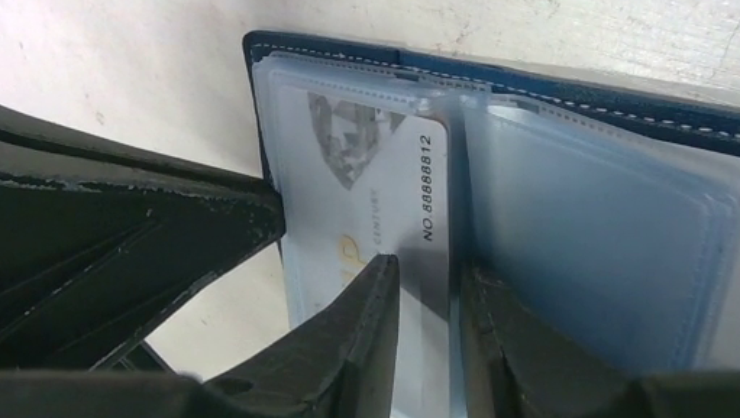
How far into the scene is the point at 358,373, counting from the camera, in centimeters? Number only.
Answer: 8.4
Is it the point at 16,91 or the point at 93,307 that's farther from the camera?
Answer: point at 16,91
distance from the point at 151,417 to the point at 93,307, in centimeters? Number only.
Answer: 14.0
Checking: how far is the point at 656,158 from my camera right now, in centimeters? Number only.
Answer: 10.5
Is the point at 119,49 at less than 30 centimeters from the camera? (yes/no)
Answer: yes
